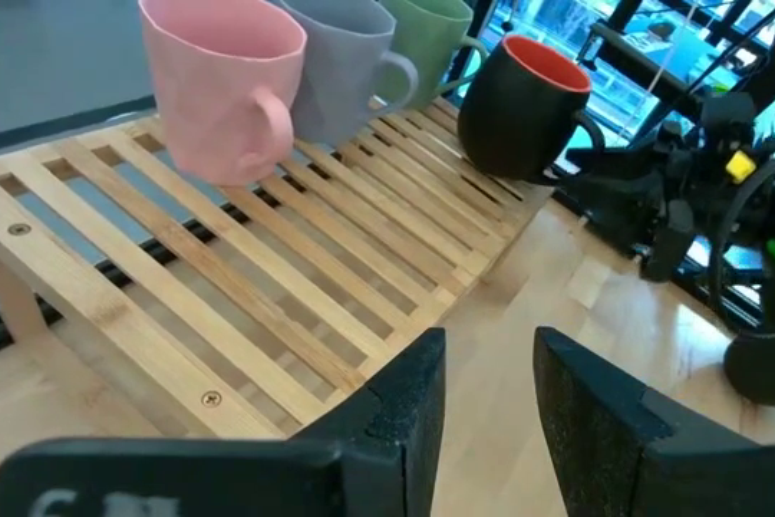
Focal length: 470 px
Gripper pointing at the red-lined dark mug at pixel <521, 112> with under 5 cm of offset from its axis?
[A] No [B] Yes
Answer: [A]
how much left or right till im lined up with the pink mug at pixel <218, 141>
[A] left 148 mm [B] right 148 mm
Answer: [A]
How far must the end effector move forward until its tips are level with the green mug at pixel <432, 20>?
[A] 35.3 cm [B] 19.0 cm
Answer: [A]
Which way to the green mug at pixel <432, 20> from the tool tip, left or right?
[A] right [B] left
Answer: [B]
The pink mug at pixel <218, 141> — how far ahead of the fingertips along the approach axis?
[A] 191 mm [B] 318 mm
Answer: [A]
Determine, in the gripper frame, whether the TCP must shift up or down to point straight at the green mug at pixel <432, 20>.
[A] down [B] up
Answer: [B]
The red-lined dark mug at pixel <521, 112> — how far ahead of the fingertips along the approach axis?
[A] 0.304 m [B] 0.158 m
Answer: [A]
